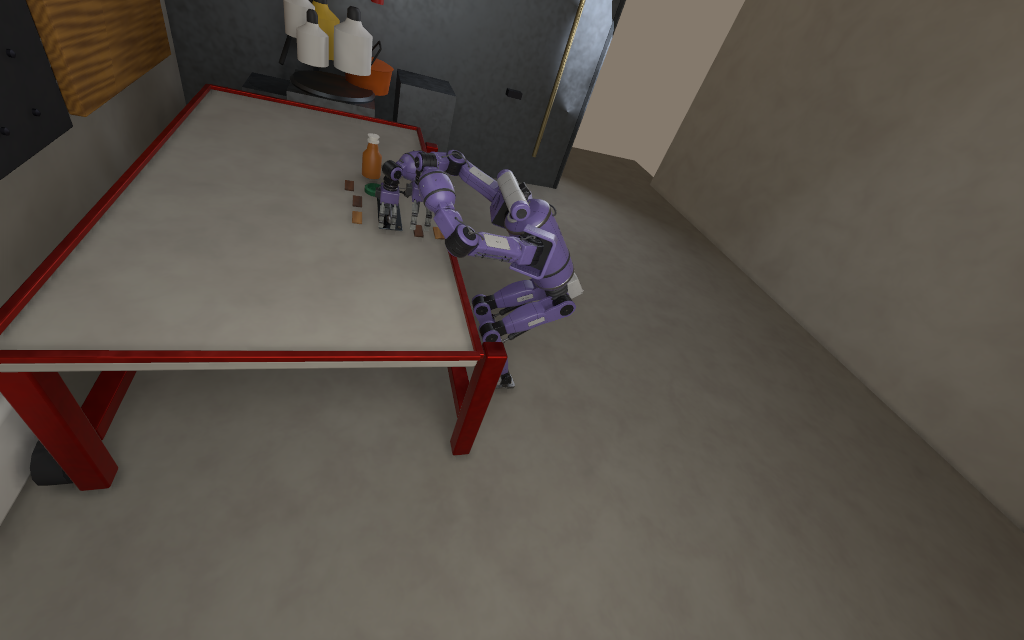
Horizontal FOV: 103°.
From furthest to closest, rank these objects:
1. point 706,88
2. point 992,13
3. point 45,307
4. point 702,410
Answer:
point 706,88, point 992,13, point 702,410, point 45,307

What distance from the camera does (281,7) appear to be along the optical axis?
334.9 cm

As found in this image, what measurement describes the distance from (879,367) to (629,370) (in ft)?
8.14

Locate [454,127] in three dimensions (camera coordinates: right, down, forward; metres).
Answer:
(-0.610, -2.042, 4.336)

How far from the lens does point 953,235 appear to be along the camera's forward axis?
10.404 feet

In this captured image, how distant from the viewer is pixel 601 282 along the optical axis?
12.212 ft

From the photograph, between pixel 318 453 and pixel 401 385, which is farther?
pixel 401 385

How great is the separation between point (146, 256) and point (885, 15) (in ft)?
18.54

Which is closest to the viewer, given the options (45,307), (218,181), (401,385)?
(45,307)

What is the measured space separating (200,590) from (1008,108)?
5.44 metres

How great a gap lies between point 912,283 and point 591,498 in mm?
3425

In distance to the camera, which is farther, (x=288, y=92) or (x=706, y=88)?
(x=706, y=88)

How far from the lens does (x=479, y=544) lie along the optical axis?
5.775ft

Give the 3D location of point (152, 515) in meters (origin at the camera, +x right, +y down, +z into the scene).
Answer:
(-1.333, 0.725, 1.515)

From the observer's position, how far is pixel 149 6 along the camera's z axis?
105.25 inches

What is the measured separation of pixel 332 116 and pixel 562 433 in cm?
258.5

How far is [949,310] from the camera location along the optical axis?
10.430ft

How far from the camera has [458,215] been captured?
4.797 feet

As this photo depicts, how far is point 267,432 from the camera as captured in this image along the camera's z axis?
6.109 feet

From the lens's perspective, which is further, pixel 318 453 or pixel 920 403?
pixel 920 403

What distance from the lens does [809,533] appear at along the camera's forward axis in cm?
229.1

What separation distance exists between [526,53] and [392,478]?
4.05 metres

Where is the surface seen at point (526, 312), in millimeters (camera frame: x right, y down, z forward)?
(74, -38, 2089)
